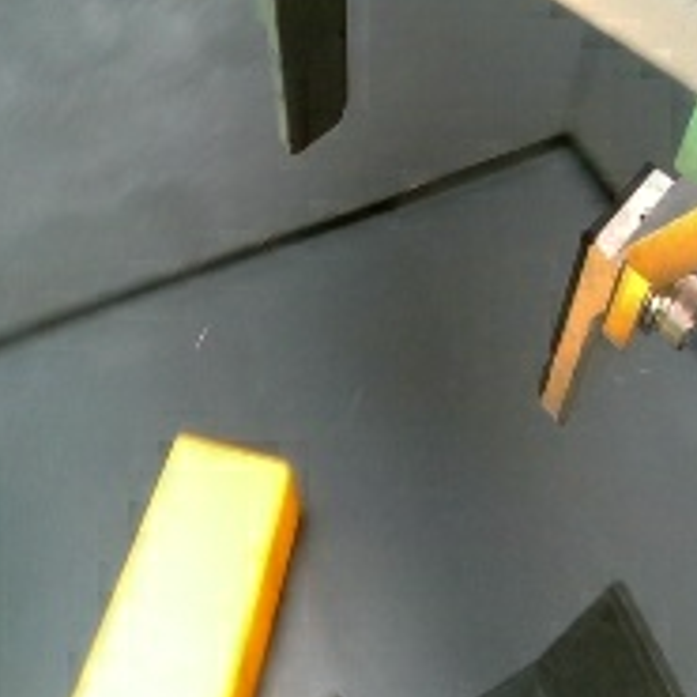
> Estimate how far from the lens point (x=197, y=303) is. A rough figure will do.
323 millimetres.
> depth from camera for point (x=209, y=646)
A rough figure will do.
201 millimetres.
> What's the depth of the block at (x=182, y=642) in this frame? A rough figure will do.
202 millimetres.
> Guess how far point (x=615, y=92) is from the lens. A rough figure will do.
342 millimetres.
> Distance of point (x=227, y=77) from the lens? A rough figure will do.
320 millimetres.
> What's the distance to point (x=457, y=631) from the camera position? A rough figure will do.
227 millimetres.
